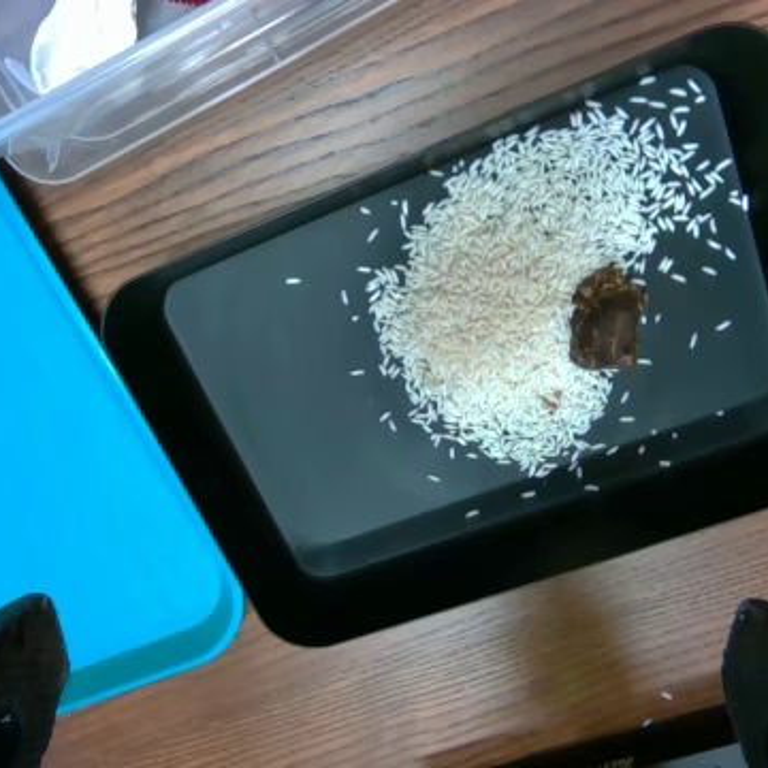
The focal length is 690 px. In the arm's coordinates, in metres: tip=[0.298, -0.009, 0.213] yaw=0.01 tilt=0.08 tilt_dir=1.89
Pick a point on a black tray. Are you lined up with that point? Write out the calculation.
Black tray: pixel (357, 545)
Going straight down, the gripper lands at: (406, 287)
Offset right in the picture: about -0.022 m
Offset up in the picture: about -0.133 m
Picture right, in the arm's axes = (cos(yaw), sin(yaw)) = (cos(0.01), sin(0.01)) = (1.000, 0.010)
Picture up, in the arm's axes = (-sin(yaw), cos(yaw)) = (-0.010, 1.000)
Move = offset right * picture right + offset up * picture up = -0.022 * (1.000, 0.010) + (-0.133) * (-0.010, 1.000) = (-0.021, -0.133) m
Goal = tip + move = (0.298, -0.009) + (-0.021, -0.133) = (0.277, -0.142) m
Distance to move = sqrt((-0.021)^2 + (-0.133)^2) = 0.135 m
Lined up (within 0.02 m)? 0.135 >= 0.02, so no
